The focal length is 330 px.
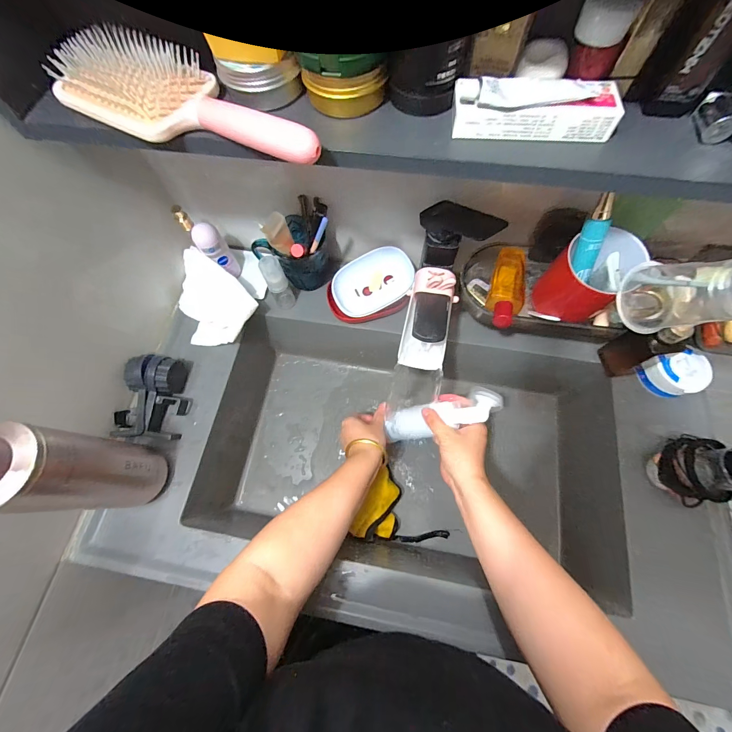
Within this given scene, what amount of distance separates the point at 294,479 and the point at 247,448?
0.09 meters

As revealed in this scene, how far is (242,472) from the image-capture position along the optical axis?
0.54m

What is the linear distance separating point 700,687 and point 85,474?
649 millimetres

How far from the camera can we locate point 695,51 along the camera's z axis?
0.22 m

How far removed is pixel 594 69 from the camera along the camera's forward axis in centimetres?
23.8

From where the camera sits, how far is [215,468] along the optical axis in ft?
1.56

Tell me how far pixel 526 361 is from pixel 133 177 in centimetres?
66.4

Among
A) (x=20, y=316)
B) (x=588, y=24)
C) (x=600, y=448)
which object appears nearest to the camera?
(x=588, y=24)

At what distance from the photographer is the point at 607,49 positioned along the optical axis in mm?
230

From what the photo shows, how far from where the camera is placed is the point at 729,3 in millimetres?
196

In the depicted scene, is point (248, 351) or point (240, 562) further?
point (248, 351)

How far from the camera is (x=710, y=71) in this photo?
226 mm

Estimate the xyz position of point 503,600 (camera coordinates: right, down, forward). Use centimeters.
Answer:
(13.2, 22.4, 31.1)

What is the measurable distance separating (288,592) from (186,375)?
341mm

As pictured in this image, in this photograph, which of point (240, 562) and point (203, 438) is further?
point (203, 438)

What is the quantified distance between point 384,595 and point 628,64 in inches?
21.06

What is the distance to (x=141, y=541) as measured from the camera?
409 millimetres

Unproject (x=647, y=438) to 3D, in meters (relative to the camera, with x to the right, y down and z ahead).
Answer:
(0.383, 0.099, 0.444)

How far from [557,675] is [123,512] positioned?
0.50 metres

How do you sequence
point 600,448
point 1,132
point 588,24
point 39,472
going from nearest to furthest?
point 588,24 → point 39,472 → point 1,132 → point 600,448

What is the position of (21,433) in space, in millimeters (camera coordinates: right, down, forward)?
(-289, 56, 273)

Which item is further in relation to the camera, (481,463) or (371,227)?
(371,227)

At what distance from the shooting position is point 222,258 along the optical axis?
50.6 cm
